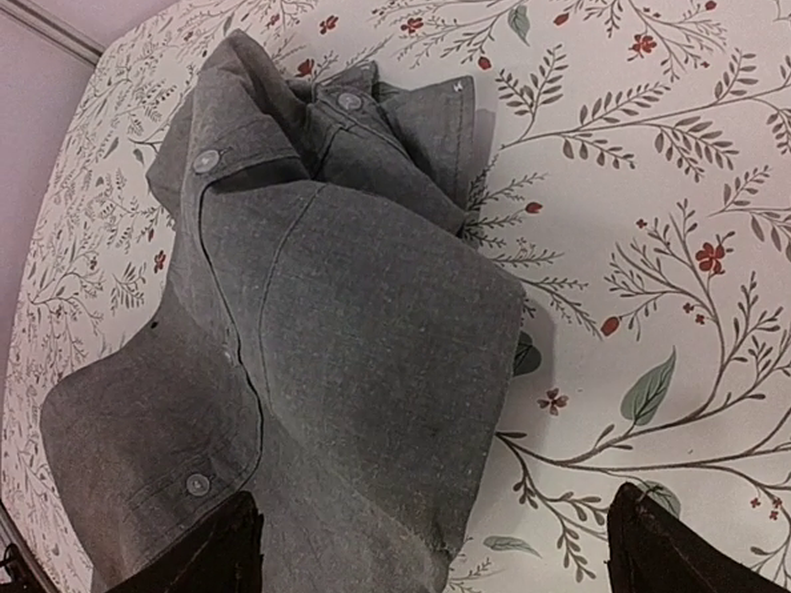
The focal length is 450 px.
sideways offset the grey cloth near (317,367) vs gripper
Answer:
Left by 3.5 centimeters
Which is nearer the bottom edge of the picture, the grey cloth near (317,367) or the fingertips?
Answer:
The fingertips
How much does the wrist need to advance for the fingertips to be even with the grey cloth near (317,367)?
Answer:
5.0 centimeters
